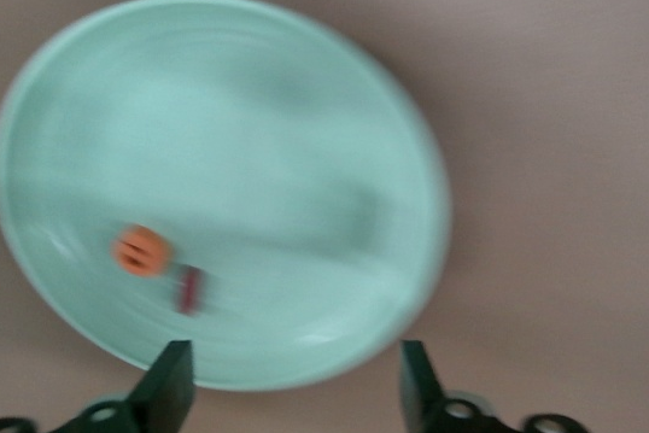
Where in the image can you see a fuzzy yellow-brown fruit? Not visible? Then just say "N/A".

N/A

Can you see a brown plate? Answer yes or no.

no

